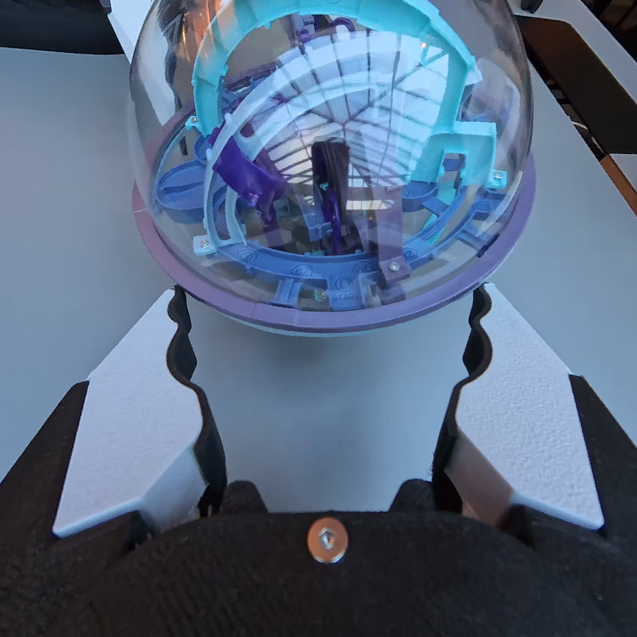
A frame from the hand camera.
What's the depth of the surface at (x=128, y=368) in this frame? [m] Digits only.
0.089
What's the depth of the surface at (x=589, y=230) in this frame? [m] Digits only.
0.272
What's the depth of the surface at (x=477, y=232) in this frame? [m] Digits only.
0.113
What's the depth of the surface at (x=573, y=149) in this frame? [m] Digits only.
0.315
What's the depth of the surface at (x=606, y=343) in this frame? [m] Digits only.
0.229
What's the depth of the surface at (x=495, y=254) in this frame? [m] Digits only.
0.116
